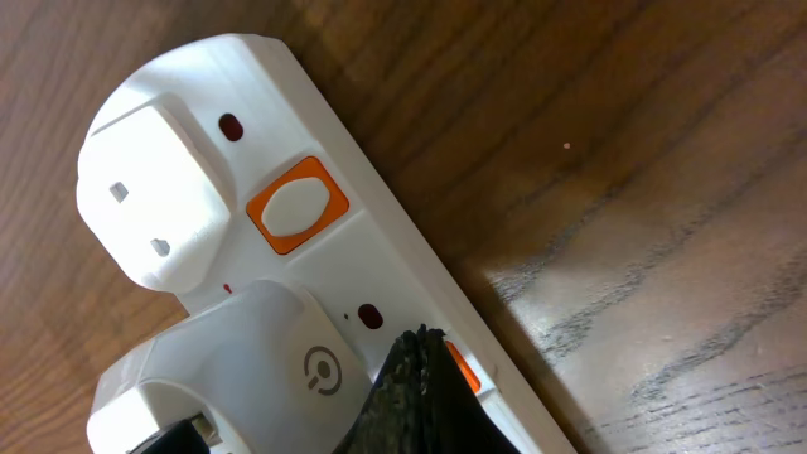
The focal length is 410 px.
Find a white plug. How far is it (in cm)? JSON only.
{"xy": [153, 206], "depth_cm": 10.2}
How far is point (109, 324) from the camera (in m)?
0.178
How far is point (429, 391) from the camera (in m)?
0.070
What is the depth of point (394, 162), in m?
0.108
